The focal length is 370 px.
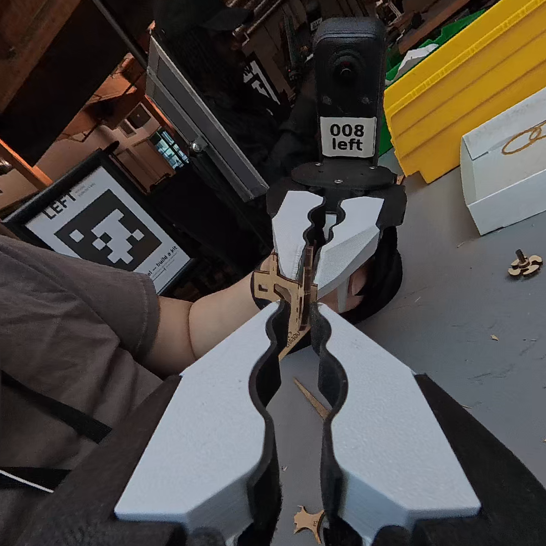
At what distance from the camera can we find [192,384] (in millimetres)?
91

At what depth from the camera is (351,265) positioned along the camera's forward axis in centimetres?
18.8

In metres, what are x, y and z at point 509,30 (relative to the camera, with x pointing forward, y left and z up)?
(0.407, -0.246, 0.243)

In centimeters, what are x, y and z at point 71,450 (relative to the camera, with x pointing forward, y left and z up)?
(28.5, 15.8, -14.3)

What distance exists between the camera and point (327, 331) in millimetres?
112

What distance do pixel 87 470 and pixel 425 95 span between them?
0.495 meters

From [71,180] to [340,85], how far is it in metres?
0.728

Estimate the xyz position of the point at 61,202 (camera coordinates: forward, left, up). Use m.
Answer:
(0.814, 0.418, 0.127)

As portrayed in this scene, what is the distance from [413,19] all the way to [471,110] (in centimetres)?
156.6

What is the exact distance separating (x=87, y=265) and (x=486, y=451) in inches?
17.84

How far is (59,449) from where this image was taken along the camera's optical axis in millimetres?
280

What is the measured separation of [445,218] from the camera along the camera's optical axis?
1.322 ft

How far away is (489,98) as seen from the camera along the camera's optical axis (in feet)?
1.441

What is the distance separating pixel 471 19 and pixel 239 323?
76.6 centimetres

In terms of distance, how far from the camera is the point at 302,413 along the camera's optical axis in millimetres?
299

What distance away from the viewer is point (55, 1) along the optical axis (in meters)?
4.897

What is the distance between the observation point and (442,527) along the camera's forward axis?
5.3 centimetres
